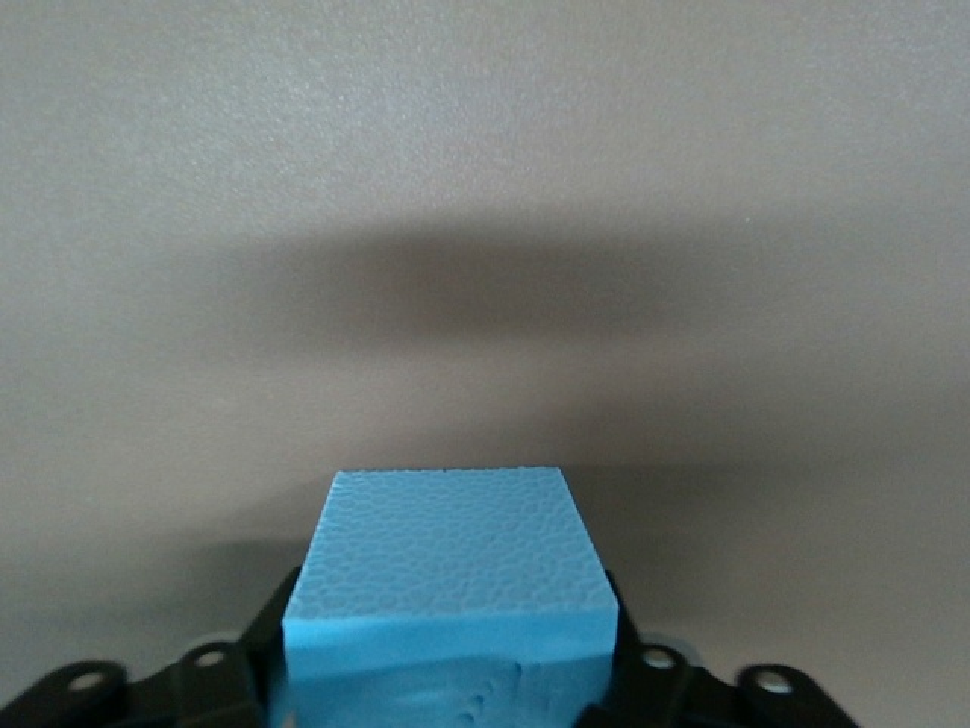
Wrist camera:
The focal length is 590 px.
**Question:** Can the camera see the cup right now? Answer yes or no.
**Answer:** No

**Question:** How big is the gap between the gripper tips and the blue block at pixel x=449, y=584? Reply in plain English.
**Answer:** 6 centimeters, roughly.

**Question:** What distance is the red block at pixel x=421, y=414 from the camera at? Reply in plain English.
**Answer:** The camera can't see the red block from here.

